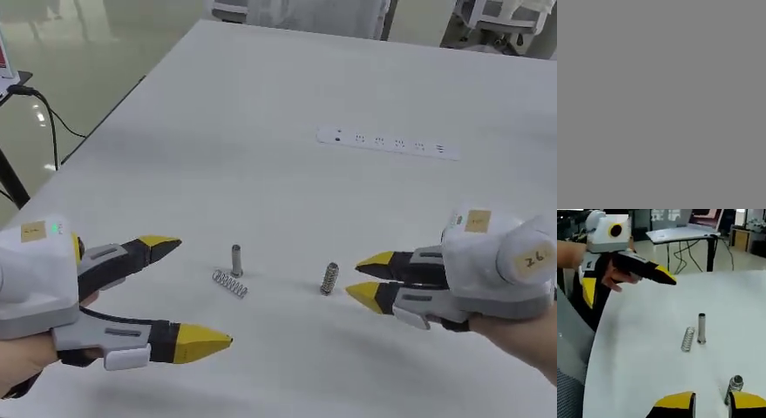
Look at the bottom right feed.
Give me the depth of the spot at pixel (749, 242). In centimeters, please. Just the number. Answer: 385.0
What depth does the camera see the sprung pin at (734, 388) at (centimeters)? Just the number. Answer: 15.1
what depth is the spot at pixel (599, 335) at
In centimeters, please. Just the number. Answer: 33.6
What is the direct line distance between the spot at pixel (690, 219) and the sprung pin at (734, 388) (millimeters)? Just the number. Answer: 873
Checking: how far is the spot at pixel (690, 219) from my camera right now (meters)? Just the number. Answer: 0.780
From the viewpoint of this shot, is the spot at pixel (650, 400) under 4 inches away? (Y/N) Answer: N
